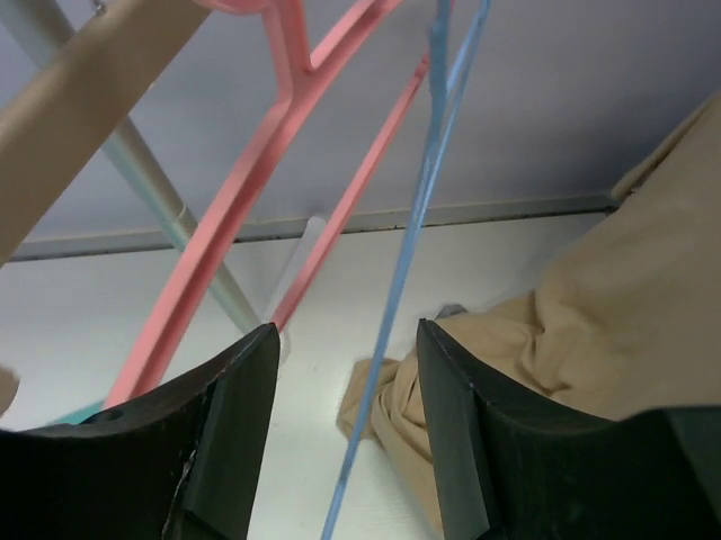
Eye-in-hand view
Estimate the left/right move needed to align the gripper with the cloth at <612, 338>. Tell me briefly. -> Something like 0.239 m to the right.
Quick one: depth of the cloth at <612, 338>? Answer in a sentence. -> I'd say 0.413 m.
